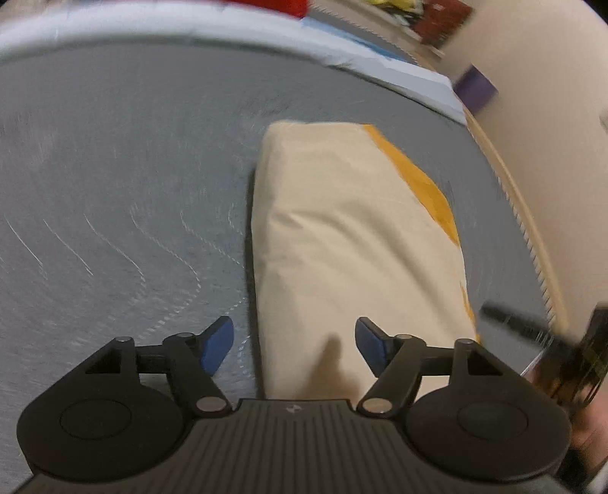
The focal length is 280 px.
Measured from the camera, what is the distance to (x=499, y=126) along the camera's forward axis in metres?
1.102

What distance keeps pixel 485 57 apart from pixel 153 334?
1.927m

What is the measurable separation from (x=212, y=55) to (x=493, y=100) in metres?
1.500

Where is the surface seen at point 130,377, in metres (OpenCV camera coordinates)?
(-0.047, 0.036, 0.063)

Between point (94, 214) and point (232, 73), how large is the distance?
341 millimetres

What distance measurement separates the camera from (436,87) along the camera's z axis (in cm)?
81.4

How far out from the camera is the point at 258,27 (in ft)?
1.601

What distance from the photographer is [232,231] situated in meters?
0.274

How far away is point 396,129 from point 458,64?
3.753 feet

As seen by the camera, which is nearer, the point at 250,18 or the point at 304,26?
the point at 250,18

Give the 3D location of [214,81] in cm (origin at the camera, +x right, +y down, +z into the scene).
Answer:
(-13.4, -27.2, 37.3)

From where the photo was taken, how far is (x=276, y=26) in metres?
0.516

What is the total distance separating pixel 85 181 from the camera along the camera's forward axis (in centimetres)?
22.3

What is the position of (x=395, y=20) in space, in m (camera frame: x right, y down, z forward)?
(0.485, -1.158, 0.977)

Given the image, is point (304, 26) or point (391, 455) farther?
point (304, 26)

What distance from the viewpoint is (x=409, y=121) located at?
626 millimetres

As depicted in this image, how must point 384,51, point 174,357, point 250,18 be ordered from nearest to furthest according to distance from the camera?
point 174,357, point 250,18, point 384,51

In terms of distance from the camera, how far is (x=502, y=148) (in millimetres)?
1108

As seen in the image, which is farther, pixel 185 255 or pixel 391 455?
pixel 185 255

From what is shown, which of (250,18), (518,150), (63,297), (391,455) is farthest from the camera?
(518,150)

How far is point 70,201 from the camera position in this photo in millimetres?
208

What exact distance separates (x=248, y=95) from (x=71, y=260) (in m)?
0.346

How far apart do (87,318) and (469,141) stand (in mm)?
1158
